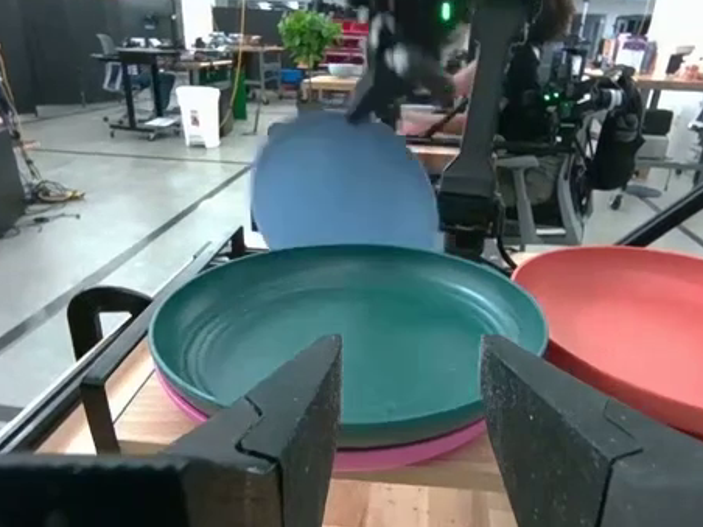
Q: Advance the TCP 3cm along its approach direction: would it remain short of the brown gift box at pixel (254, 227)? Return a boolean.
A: not in view
